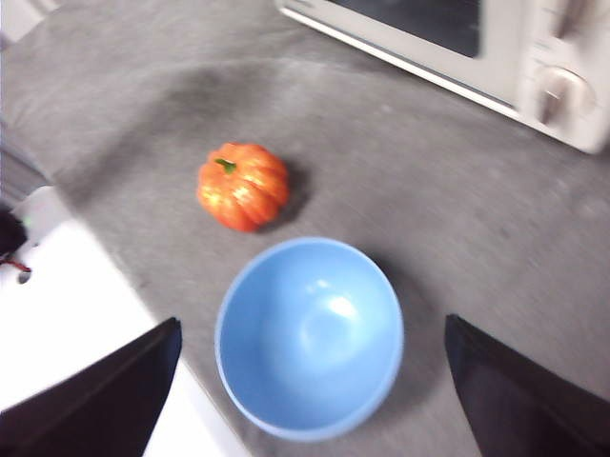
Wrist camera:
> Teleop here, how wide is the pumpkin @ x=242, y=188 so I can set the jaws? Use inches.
3.3
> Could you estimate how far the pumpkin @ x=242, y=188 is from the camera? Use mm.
377
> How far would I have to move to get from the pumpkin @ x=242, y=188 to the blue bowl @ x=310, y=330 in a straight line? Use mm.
136
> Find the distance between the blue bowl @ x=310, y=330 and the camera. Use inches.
13.9
